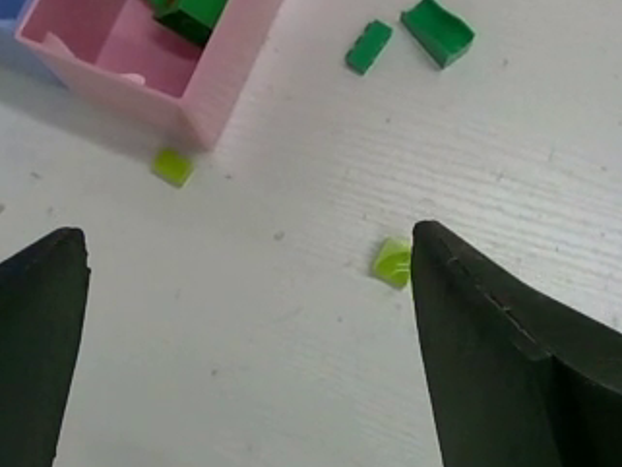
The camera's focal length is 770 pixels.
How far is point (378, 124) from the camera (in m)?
0.347
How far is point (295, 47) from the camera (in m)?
0.360
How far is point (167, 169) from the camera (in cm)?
34.4
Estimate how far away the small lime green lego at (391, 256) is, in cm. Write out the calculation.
Real span ≈ 2.0 cm
Edges: (391, 237), (391, 285)
Apparent span = 285 − 237 = 48 px
Distance = focal length × real span ÷ apparent span = 770 × 2.0 ÷ 48 = 32.1 cm
